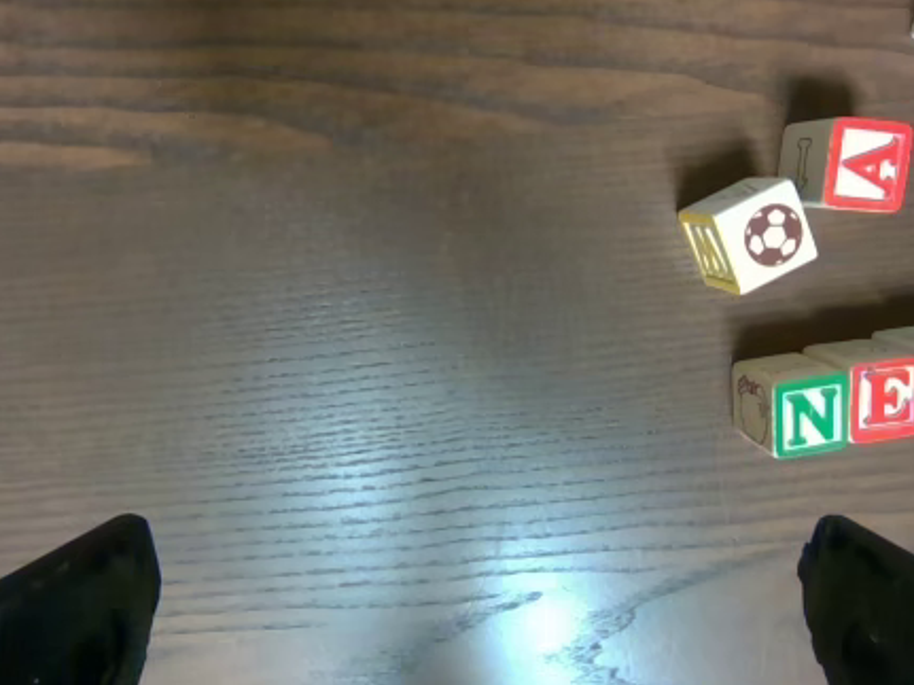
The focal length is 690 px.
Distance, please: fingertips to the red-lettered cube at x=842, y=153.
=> About 20.4 centimetres from the red-lettered cube at x=842, y=153.
